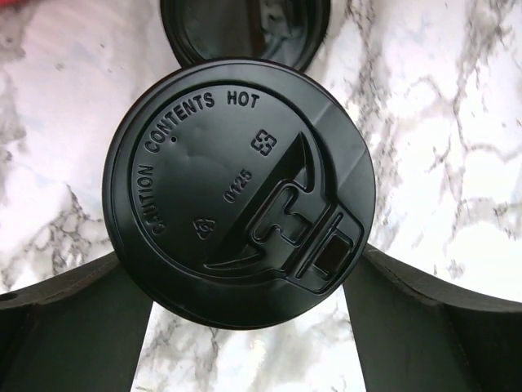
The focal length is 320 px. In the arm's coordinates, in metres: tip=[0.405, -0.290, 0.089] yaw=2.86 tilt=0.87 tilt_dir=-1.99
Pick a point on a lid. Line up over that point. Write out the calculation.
Lid: at (240, 183)
Going straight down, the gripper lands at: (249, 240)
Offset right in the picture ≈ -0.009 m
Offset up in the picture ≈ 0.024 m
Picture right, in the arm's axes = (cos(yaw), sin(yaw)) = (cos(2.86), sin(2.86)) = (-0.961, 0.278)
Picture up, in the arm's axes = (-sin(yaw), cos(yaw)) = (-0.278, -0.961)
Move = offset right · picture right + offset up · picture up = -0.009 · (-0.961, 0.278) + 0.024 · (-0.278, -0.961) = (0.002, -0.026) m
Goal = tip + move = (0.405, -0.290) + (0.002, -0.026) = (0.407, -0.316) m
Distance to move = √(0.002² + (-0.026)²) = 0.026 m
Lined up before the move (within 0.02 m)? 0.026 ≥ 0.02, so no
